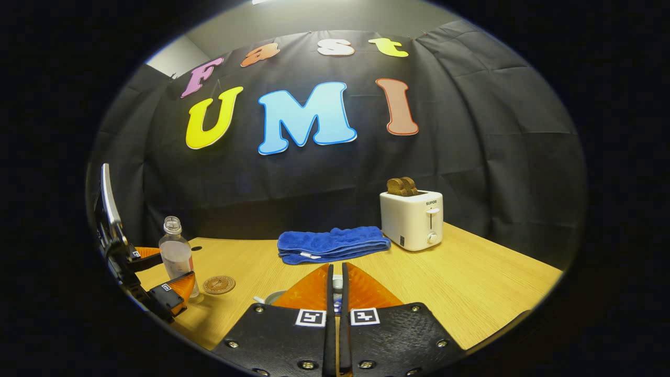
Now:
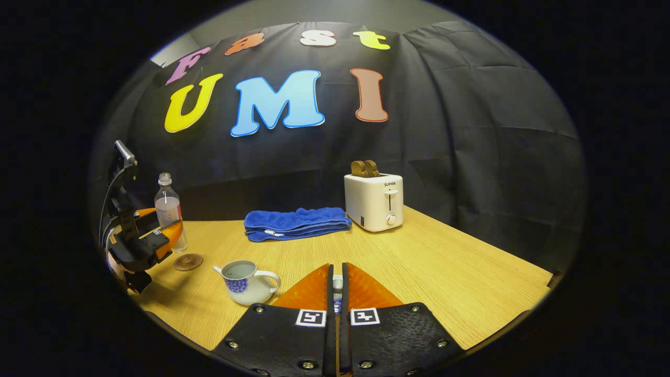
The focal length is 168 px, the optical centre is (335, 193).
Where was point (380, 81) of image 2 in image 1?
[406, 91]
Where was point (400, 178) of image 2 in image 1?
[439, 195]
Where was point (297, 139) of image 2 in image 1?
[329, 156]
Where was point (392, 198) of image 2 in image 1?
[434, 217]
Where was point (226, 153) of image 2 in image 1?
[254, 172]
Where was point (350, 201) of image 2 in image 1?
[387, 219]
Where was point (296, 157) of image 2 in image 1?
[330, 175]
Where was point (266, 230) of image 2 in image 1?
[301, 253]
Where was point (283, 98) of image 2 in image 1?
[311, 113]
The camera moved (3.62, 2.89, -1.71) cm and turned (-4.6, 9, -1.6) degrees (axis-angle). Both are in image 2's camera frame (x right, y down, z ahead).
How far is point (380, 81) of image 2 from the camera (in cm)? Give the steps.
Same point in image 1: (406, 91)
Lens distortion: too large to triangulate
Estimated depth ~ 63.9 cm
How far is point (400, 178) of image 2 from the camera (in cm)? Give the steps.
Same point in image 1: (439, 195)
Lens distortion: too large to triangulate
Estimated depth ~ 45.1 cm
